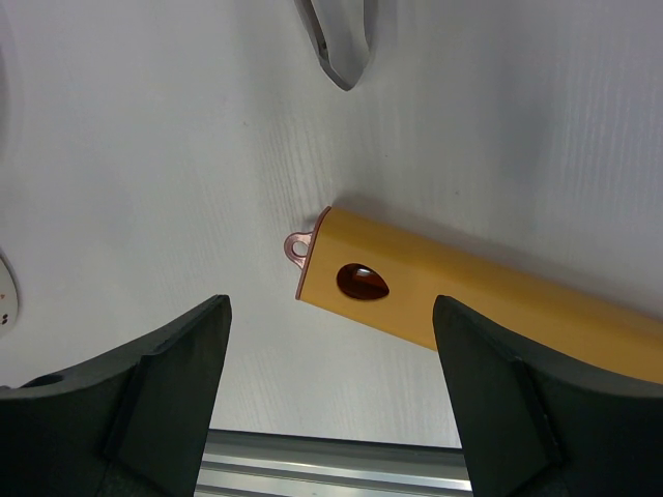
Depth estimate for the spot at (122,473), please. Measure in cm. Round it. Approx. 8 cm
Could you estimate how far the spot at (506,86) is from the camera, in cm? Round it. Approx. 18 cm
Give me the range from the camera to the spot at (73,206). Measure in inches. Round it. Approx. 10 in
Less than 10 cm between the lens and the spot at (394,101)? No
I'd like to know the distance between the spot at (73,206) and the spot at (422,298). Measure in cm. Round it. Approx. 23 cm
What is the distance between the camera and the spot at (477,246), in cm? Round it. Approx. 21 cm
